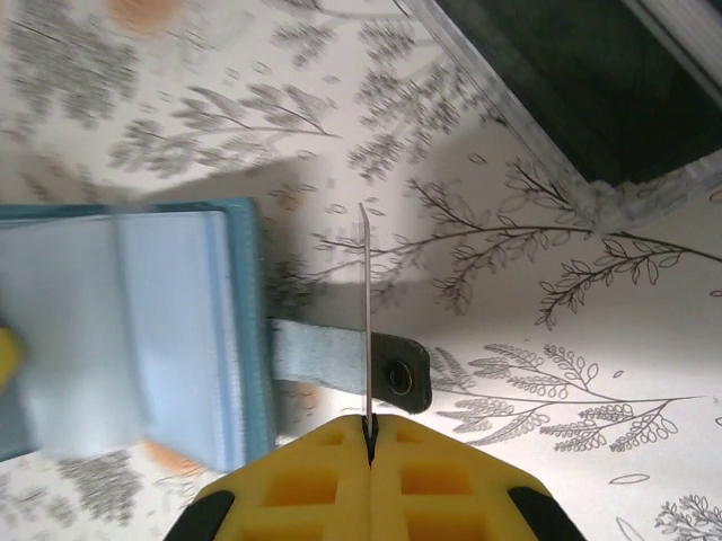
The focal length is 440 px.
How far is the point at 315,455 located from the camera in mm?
73

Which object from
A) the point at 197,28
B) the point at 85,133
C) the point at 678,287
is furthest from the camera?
the point at 85,133

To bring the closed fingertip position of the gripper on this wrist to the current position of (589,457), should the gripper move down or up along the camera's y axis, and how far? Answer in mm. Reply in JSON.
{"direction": "down", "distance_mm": 23}

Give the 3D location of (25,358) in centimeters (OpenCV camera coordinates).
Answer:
(-13.6, 3.6, 17.5)

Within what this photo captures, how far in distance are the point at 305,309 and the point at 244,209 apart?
0.146 ft

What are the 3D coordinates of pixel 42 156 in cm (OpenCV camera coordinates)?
(-15.6, -5.5, 21.1)

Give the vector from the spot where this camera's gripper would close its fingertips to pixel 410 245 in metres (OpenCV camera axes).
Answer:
(0.014, -0.044, 0.057)

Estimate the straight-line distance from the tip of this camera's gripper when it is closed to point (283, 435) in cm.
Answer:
9.7

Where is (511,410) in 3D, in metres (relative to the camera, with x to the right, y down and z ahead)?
(0.048, 0.046, 0.144)

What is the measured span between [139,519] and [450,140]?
0.750ft

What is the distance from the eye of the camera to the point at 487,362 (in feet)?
0.475

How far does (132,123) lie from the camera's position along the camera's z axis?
188mm

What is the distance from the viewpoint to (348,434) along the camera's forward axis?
0.266 ft

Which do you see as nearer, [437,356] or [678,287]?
[678,287]

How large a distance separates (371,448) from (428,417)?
0.278ft

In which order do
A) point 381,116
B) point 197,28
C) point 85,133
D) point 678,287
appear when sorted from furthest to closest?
point 85,133 > point 197,28 > point 381,116 > point 678,287

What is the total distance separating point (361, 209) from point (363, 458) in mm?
98

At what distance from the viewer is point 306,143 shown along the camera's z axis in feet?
0.523

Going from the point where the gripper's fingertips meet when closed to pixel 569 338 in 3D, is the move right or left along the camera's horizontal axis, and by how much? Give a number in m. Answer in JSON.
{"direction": "right", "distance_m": 0.062}

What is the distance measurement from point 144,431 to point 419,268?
0.132 m

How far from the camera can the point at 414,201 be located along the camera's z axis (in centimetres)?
14.7

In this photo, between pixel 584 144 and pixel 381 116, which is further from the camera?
pixel 381 116

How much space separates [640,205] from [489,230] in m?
0.042

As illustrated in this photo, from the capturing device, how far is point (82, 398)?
176 millimetres

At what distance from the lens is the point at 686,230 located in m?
0.121

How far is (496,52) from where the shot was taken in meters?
0.132
